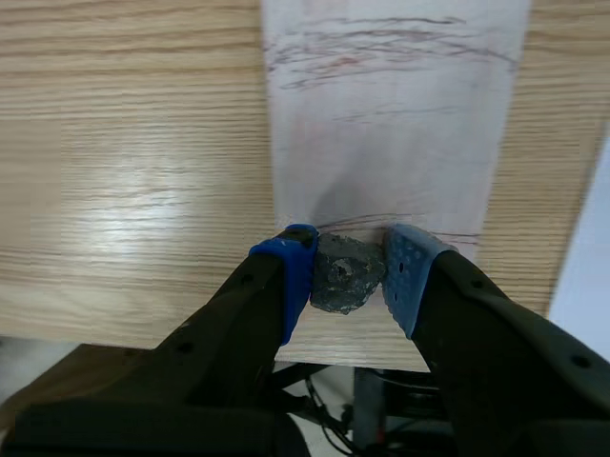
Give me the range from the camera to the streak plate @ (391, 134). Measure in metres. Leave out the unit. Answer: 0.100
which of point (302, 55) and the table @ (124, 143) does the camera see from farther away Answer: table @ (124, 143)
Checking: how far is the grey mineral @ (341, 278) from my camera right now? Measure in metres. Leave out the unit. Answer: 0.129
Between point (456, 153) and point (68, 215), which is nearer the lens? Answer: point (456, 153)
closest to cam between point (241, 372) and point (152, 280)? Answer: point (241, 372)
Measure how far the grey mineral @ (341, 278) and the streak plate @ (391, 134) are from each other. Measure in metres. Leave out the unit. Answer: 0.052
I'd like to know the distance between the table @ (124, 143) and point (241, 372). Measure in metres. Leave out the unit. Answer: 0.087
